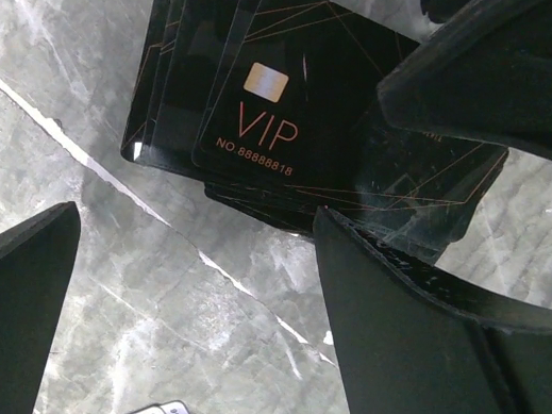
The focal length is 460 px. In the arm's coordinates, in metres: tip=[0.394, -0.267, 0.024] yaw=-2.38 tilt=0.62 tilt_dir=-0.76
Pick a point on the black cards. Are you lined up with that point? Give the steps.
Black cards: at (276, 116)
Where the gripper would land if lowered straight down: (197, 204)
Offset right in the image ≈ 0.024 m
Offset up in the image ≈ 0.032 m
Image right, in the arm's axes = (cos(yaw), sin(yaw)) = (cos(-2.38), sin(-2.38)) = (-0.724, -0.690)
Image up, in the arm's axes = (-sin(yaw), cos(yaw)) = (0.690, -0.724)
Move = offset right · image right + offset up · image up = 0.024 · (-0.724, -0.690) + 0.032 · (0.690, -0.724) = (0.005, -0.040) m
New position = tip + move = (0.394, -0.267) + (0.005, -0.040) = (0.399, -0.307) m
Length of the move = √(0.005² + (-0.040)²) = 0.040 m
Lined up (within 0.02 m)? 0.040 ≥ 0.02, so no
